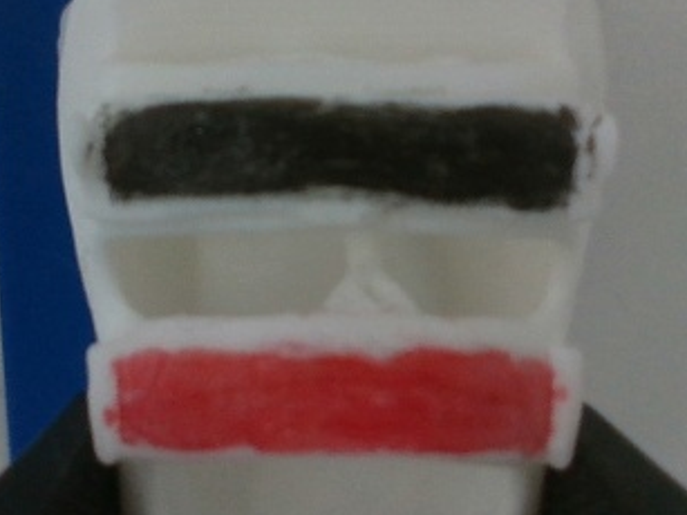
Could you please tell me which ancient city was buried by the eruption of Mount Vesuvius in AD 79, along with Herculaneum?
The city of Pompeii was buried by that eruption.

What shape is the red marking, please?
It is a horizontal rectangular bar with slightly uneven edges.

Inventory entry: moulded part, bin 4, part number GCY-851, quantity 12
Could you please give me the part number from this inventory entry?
GCY-851

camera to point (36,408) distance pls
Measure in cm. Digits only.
18.2

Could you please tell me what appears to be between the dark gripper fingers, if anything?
A white, plastic-looking object

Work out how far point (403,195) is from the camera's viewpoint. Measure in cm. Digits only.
8.5

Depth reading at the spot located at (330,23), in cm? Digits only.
9.0

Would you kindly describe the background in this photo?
The background is plain pale grey on the right, with a blue area on the left.

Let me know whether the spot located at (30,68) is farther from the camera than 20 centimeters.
No

